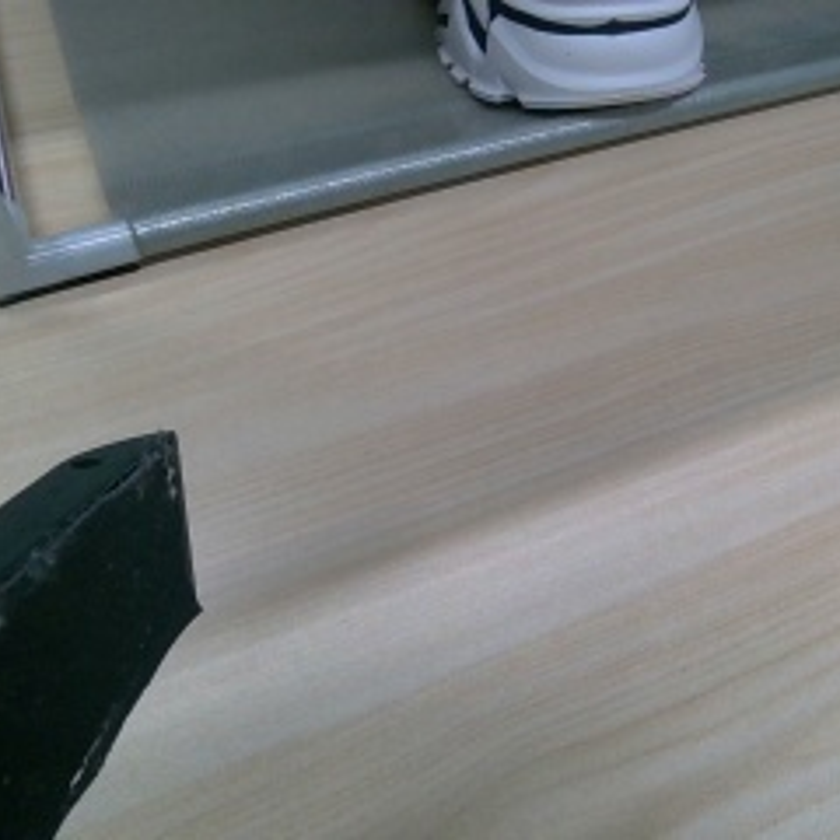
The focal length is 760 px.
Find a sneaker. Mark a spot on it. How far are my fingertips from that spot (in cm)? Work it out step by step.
Where the fingertips would meet: pixel (555, 470), depth ≈ 11.4 cm
Sneaker: pixel (544, 54), depth ≈ 22.2 cm
Ahead = object depth - fingertip depth = 22.2 - 11.4 = 10.8 cm
Right of the fingertips ≈ 0.6 cm
Down from the fingertips ≈ -11.5 cm
Straight-line distance = √(ahead² + right² + down²) = √(10.8² + 0.6² + (-11.5)²) = 15.8 cm
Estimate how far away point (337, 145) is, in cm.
22.6
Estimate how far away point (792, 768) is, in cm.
13.7
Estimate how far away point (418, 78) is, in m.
0.251
